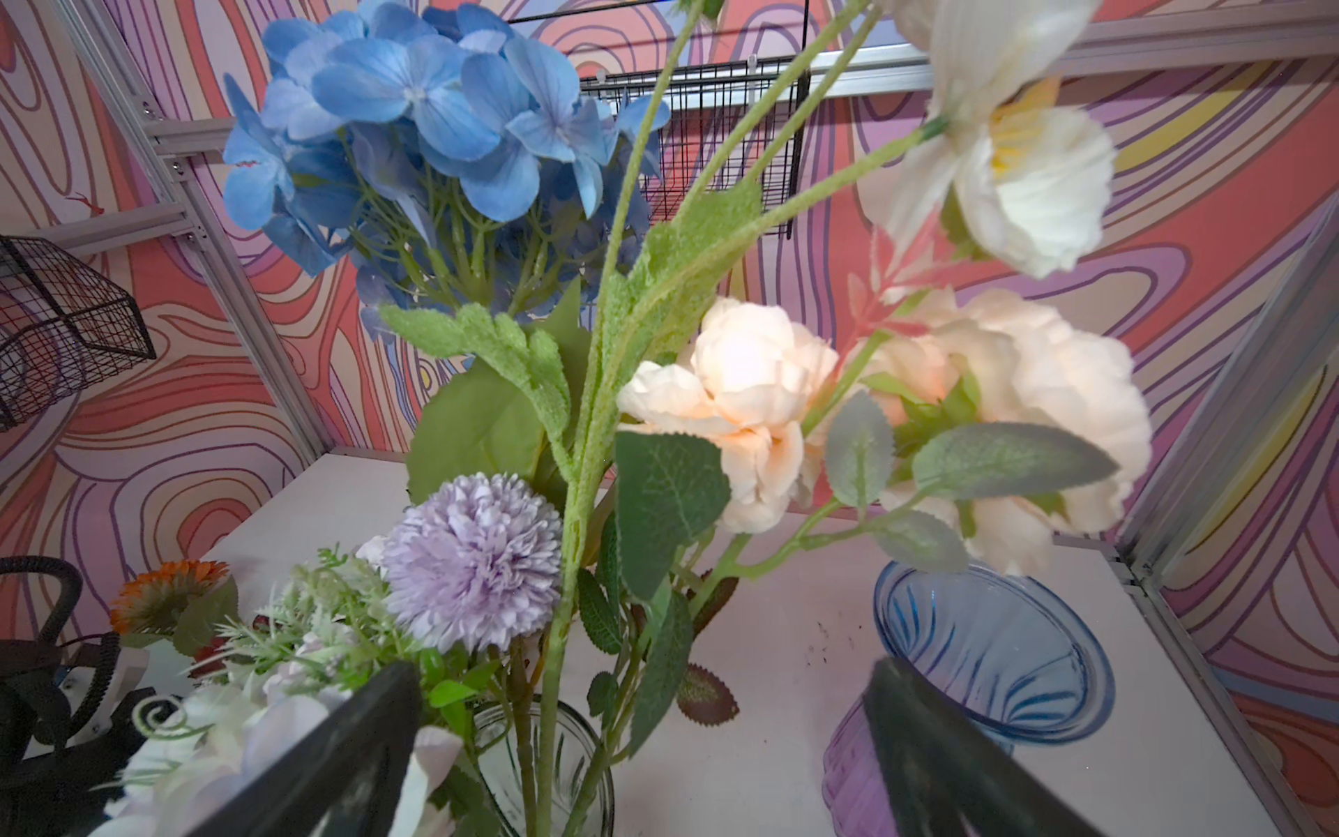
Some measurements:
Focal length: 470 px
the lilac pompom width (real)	5.7 centimeters
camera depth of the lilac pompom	15.1 centimeters
